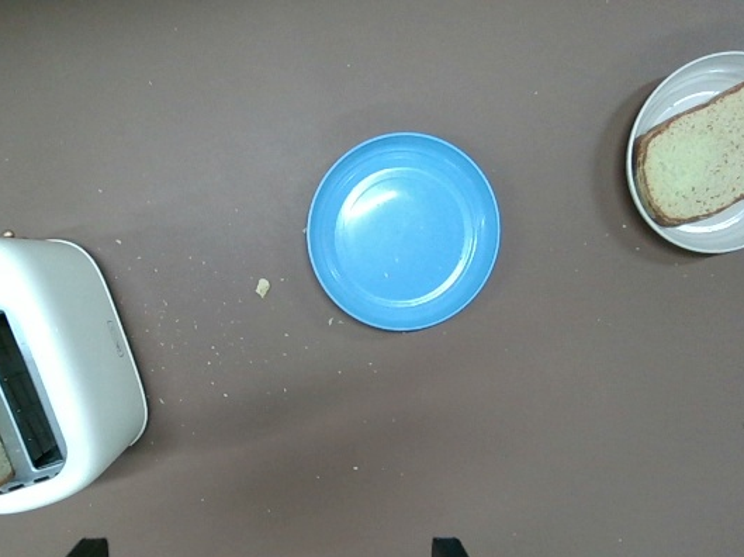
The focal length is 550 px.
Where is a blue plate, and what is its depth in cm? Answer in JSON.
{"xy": [404, 217], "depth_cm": 56.7}
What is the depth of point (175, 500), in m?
0.612
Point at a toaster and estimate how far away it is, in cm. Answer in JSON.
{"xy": [26, 303], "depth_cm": 41.8}
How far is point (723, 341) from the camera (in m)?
0.604
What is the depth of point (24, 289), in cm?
41.8
